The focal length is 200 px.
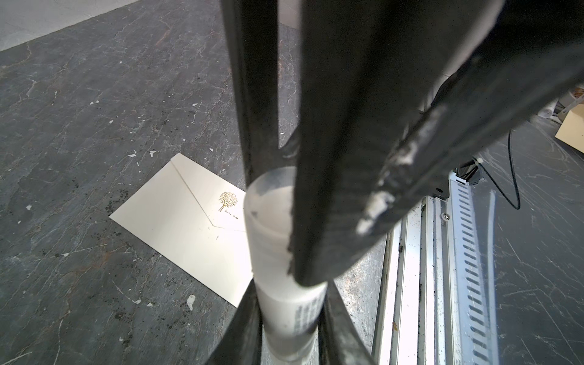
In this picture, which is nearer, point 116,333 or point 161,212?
point 116,333

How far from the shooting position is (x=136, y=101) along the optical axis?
0.341 metres

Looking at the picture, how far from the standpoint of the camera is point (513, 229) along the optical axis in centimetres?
32.1

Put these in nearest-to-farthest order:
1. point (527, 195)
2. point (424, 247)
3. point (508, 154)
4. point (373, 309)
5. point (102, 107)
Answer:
point (373, 309) → point (424, 247) → point (102, 107) → point (527, 195) → point (508, 154)

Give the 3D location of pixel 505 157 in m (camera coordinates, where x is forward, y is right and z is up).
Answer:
(0.412, 0.434, 0.029)

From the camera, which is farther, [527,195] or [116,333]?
[527,195]

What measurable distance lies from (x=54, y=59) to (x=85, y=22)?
0.449 ft

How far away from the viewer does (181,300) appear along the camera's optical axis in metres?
0.211

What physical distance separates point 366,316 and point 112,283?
273 millimetres

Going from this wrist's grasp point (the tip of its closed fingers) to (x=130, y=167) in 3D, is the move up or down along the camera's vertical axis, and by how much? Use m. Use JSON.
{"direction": "up", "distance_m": 0.057}

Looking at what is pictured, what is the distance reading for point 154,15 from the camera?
0.493 meters

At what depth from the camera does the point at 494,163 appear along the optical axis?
1.306 ft

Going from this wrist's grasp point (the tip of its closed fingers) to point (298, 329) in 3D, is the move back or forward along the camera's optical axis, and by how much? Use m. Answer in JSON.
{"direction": "back", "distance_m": 0.022}

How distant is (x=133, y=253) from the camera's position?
0.741 feet

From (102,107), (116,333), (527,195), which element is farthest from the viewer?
(527,195)

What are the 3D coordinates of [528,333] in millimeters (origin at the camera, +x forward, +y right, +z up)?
(244, 283, -180)

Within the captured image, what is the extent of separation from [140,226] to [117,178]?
7.7 centimetres

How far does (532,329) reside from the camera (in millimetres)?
247

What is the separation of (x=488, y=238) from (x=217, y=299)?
1.266 feet

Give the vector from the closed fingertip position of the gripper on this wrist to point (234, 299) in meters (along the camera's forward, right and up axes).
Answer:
(0.124, -0.060, -0.075)

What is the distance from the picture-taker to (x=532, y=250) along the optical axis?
0.305 metres

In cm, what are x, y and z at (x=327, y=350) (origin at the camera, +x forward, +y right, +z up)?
(6.8, 1.2, -5.6)

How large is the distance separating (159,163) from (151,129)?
6.6cm

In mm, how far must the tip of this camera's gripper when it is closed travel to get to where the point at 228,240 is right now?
173

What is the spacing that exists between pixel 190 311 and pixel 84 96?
36.2 centimetres

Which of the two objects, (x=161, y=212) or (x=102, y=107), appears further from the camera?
(x=102, y=107)

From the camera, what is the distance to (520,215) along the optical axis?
0.338m
